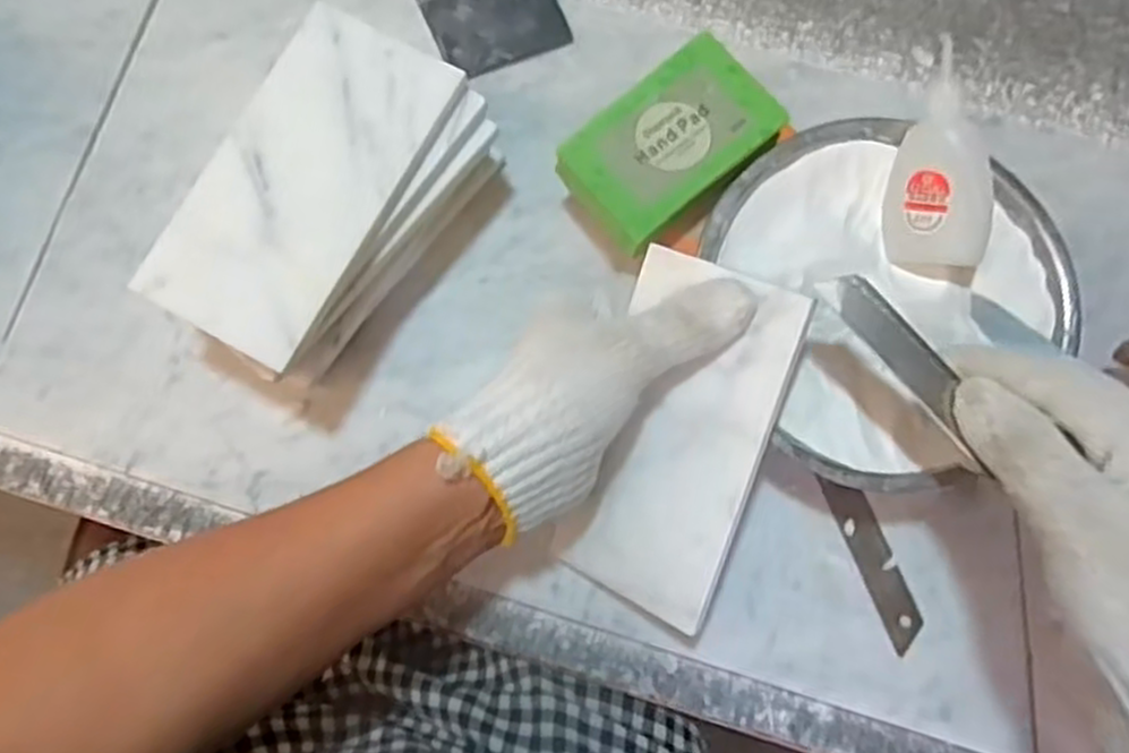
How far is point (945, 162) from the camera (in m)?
0.38
